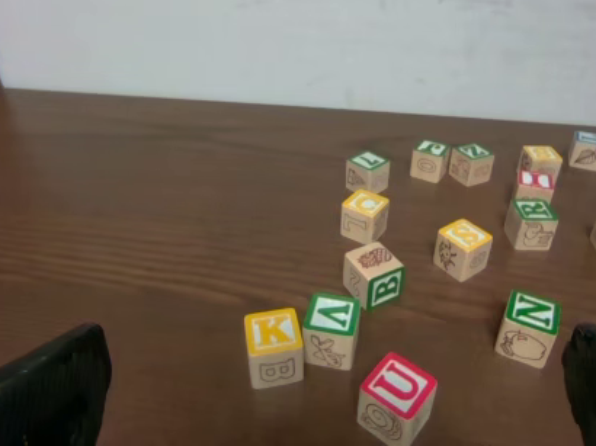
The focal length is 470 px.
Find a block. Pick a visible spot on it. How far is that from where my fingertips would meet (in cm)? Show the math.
Where the fingertips would meet: pixel (328, 352), depth ≈ 9.5 cm
Block: pixel (399, 387), depth ≈ 23.9 cm
Ahead = object depth − fingertip depth = 23.9 − 9.5 = 14.4 cm
Right of the fingertips ≈ 3.4 cm
Down from the fingertips ≈ 6.9 cm
Straight-line distance = √(ahead² + right² + down²) = √(14.4² + 3.4² + 6.9²) = 16.3 cm
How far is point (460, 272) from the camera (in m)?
0.34
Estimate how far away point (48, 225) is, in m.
0.40
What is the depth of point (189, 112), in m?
0.60
